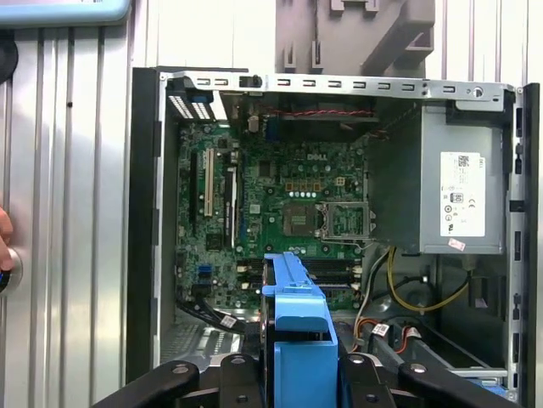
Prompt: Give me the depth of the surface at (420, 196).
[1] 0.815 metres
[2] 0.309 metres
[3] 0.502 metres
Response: [2]

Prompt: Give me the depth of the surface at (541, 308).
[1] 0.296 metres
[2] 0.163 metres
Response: [1]

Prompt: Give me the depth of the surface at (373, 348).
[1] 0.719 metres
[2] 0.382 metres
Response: [2]

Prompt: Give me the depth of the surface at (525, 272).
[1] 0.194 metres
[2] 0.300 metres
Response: [2]

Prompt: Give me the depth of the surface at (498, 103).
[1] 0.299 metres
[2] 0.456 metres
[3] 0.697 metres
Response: [1]

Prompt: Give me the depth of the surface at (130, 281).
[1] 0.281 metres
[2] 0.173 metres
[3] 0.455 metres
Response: [1]

